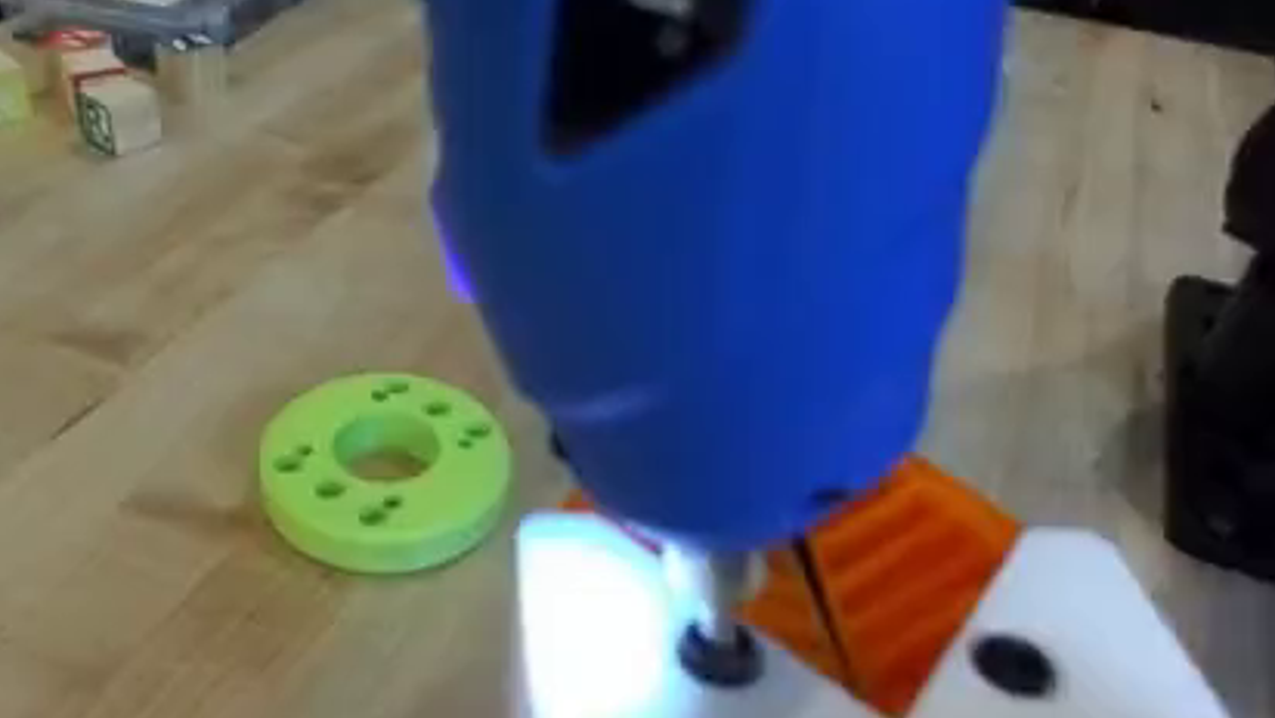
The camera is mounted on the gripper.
[INFO] the green baseplate - width: 8cm
